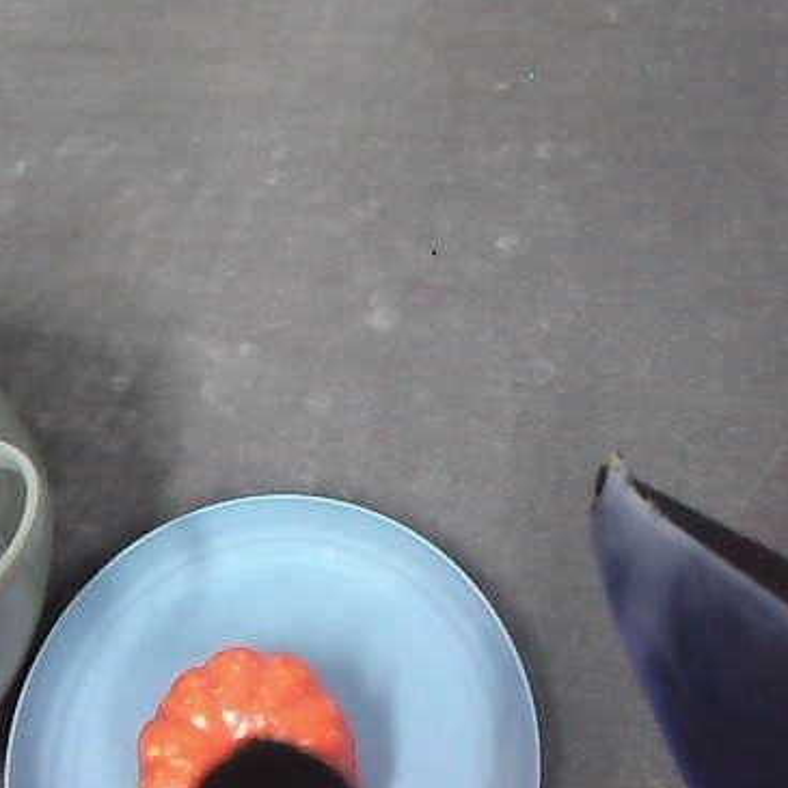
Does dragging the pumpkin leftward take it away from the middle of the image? yes
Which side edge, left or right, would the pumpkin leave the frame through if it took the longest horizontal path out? right
